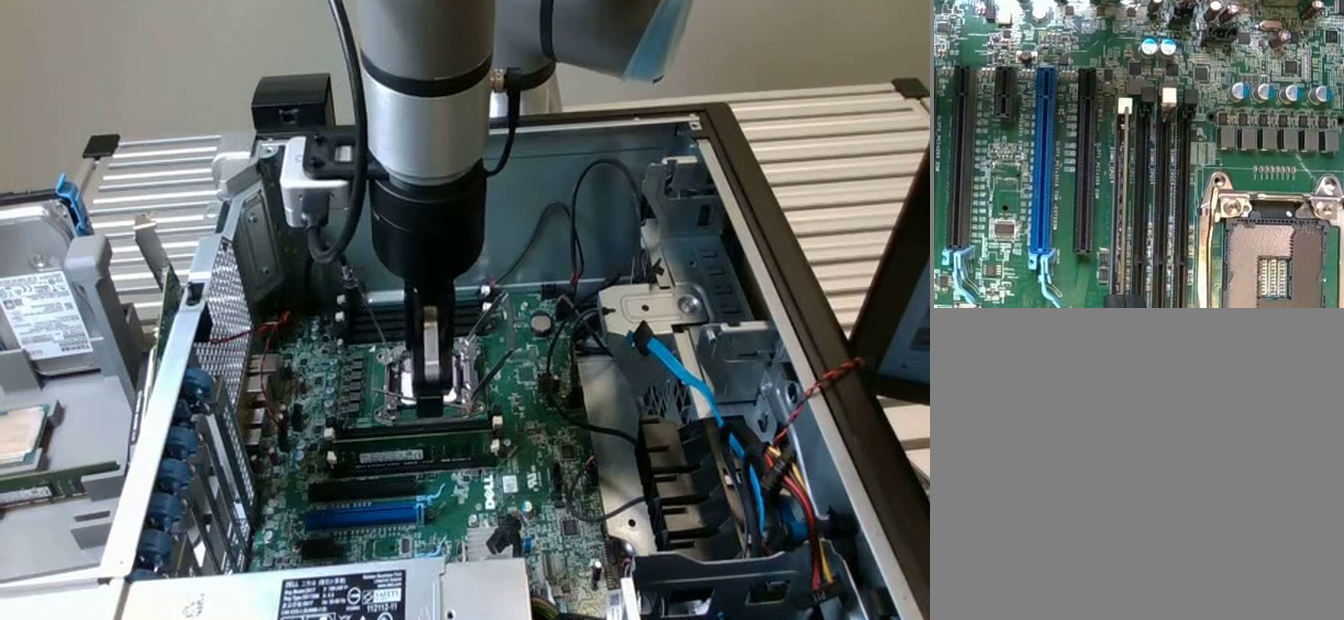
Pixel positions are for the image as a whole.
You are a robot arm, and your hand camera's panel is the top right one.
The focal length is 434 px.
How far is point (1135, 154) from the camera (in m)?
0.22
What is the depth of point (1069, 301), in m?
0.22
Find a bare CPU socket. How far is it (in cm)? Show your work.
Pixel: (1274, 268)
Endpoints: (1224, 277), (1322, 280)
Size in the image = sqrt((1322 - 1224)^2 + (280 - 277)^2) = 98 px
True size: about 4.9 cm
Depth = focal length * true size / size in the image = 434 * 4.9 / 98 = 21.7 cm
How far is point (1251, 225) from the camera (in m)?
0.21
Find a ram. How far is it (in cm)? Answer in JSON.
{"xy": [1123, 197], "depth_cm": 21.6}
